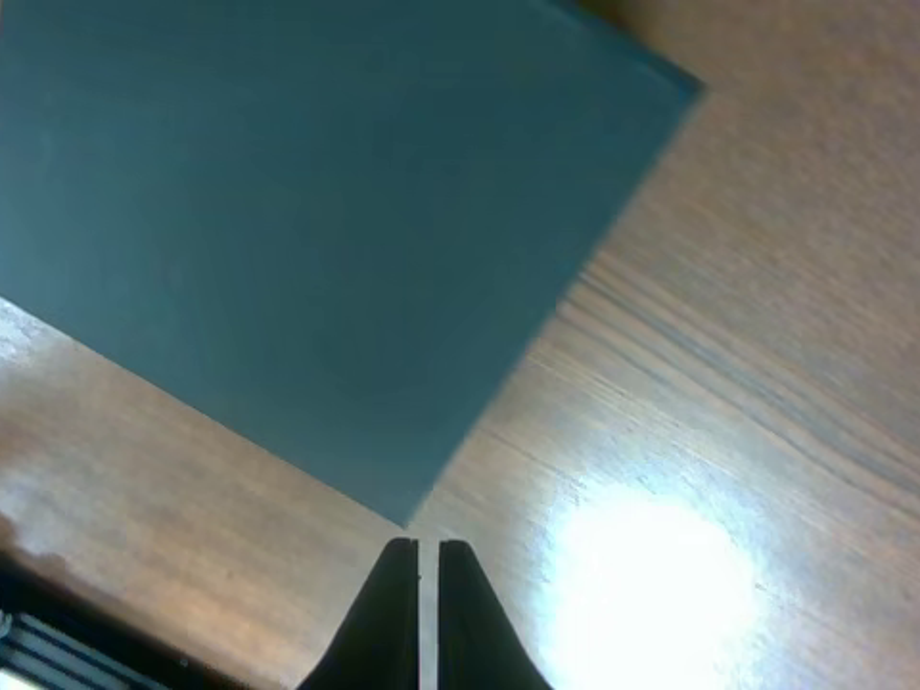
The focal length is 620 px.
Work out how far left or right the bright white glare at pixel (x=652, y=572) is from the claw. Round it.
right: 5in
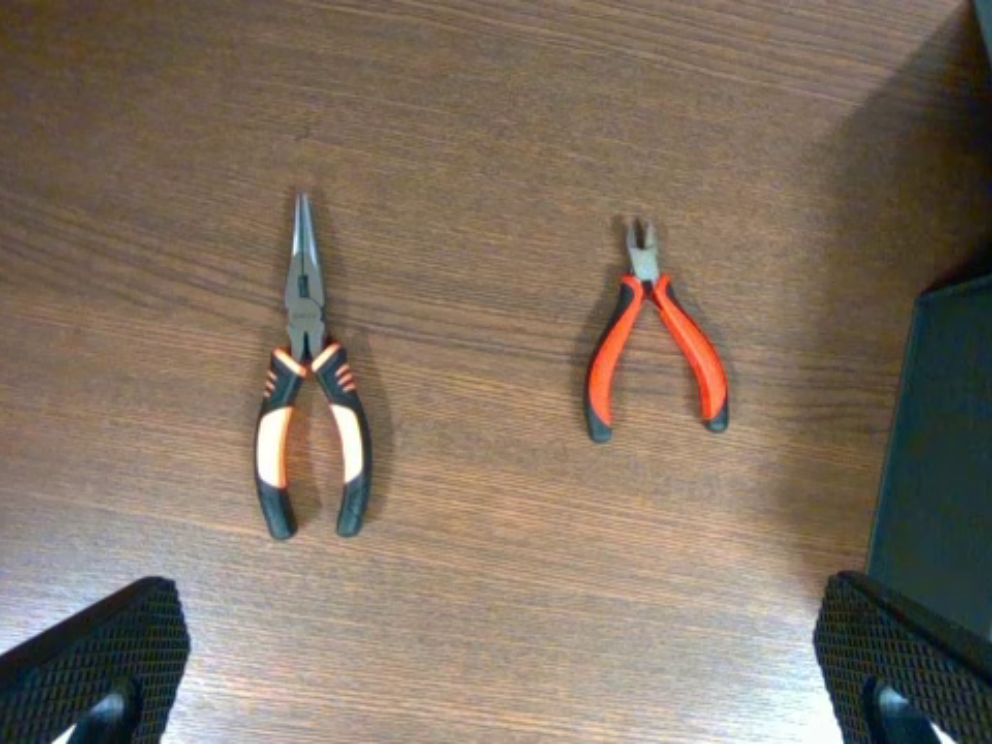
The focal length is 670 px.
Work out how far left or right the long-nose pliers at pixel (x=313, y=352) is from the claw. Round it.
left: 4in
